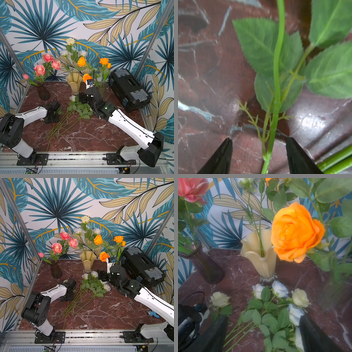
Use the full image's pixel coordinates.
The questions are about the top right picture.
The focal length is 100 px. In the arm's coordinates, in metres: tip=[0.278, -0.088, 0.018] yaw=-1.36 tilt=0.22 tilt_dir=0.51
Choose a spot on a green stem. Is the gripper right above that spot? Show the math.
Green stem: at (276, 84)
Spot straight below the gripper: (259, 136)
Gap right in the image ≈ 0.015 m
Gap up in the image ≈ 0.054 m
Image right, in the arm's axes = (cos(yaw), sin(yaw)) = (cos(-1.36), sin(-1.36)) = (0.209, -0.978)
Image up, in the arm's axes = (-sin(yaw), cos(yaw)) = (0.978, 0.209)
Move = gap right × image right + gap up × image up = 0.015 × (0.209, -0.978) + 0.054 × (0.978, 0.209) = (0.056, -0.003) m
Target = tip + move = (0.278, -0.088) + (0.056, -0.003) = (0.334, -0.091) m
Length of the move = √(0.056² + (-0.003)²) = 0.056 m
Lined up (within 0.02 m)? 0.056 ≥ 0.02, so no
